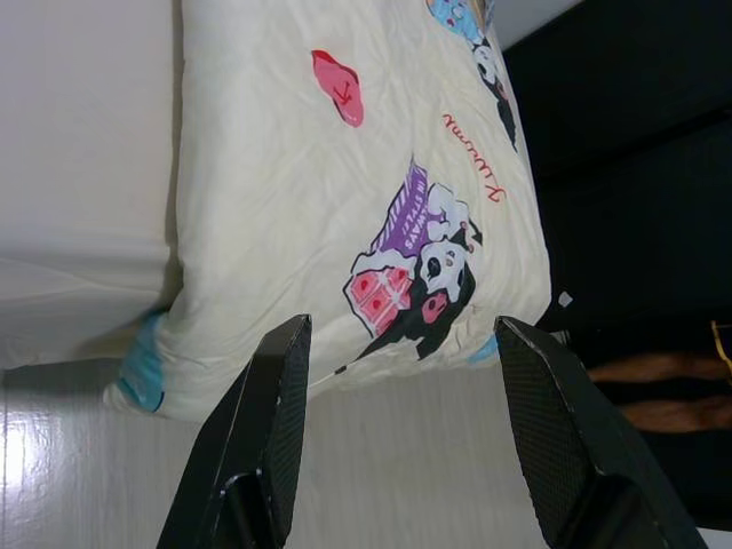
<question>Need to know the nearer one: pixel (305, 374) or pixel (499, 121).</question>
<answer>pixel (305, 374)</answer>
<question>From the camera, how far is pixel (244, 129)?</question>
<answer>roughly 31.4 cm</answer>
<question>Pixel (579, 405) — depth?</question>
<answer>roughly 7.7 cm</answer>
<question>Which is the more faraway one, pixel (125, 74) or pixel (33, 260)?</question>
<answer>pixel (125, 74)</answer>
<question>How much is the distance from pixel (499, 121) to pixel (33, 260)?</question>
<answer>roughly 64.1 cm</answer>
